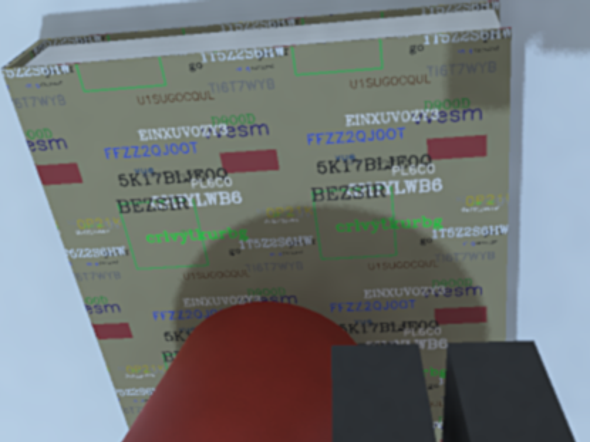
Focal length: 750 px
Tell me how much farther the gripper must advance to line up with the cup. (in centimeters) Answer in JSON. Answer: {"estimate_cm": 3.9}
Does the book appear on the right-hand side relative to the gripper? Answer in JSON. Answer: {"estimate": false}
Up or down in the image to point at the cup? Answer in JSON. Answer: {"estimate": "down"}
Compared with the jaws, is pixel <448, 26> on the left or the right? Answer in JSON. Answer: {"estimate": "right"}
